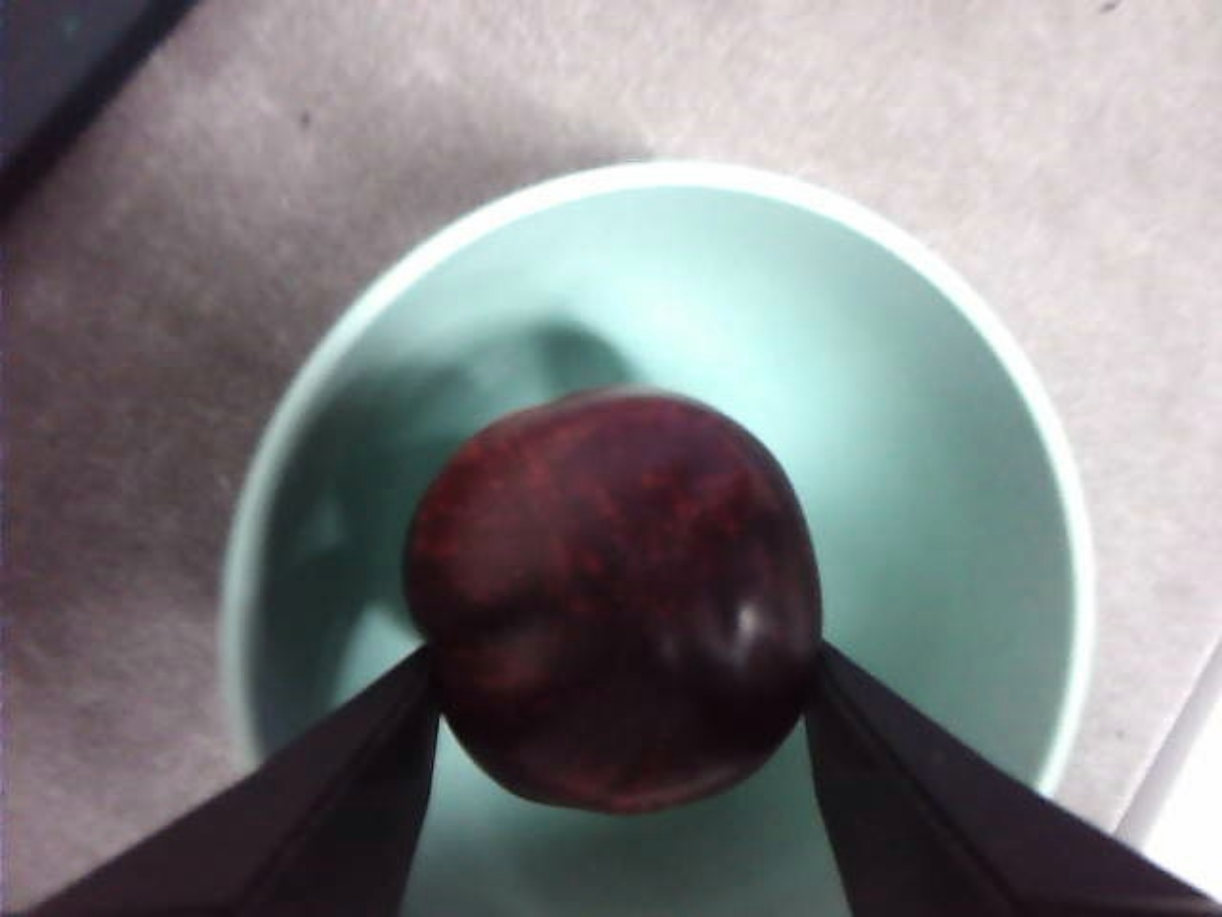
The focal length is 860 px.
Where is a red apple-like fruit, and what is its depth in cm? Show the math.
Location: (613, 581)
Opposite edges: (558, 402), (678, 801)
Size in the image = √((678 − 558)² + (801 − 402)²) = 417 px
Physical size ≈ 5.5 cm
Depth = focal length × physical size / size in the image = 860 × 5.5 / 417 = 11.3 cm
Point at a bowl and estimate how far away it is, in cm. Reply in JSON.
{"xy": [745, 291], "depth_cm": 15.0}
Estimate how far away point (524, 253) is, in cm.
13.0
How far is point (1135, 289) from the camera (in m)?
0.200
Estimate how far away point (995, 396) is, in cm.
13.4
